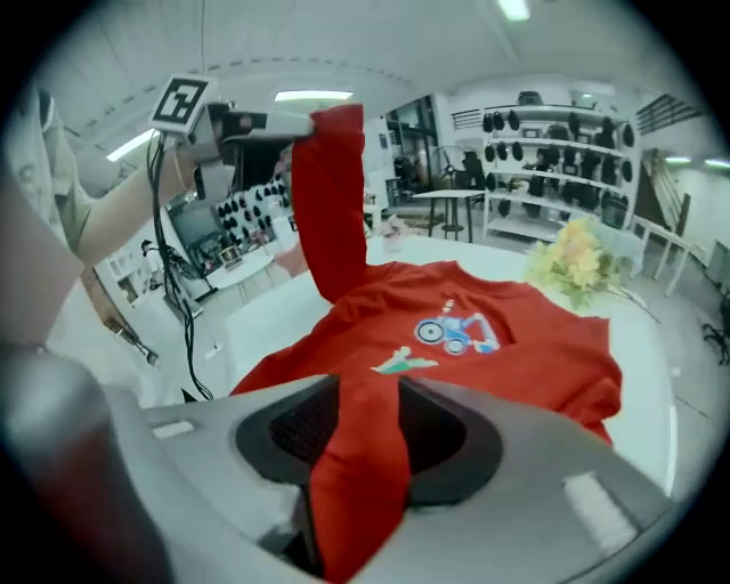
(1) Find a sleeve and give the pixel. Not visible? Then just say "NOT_FOUND".
Solution: x=331, y=194
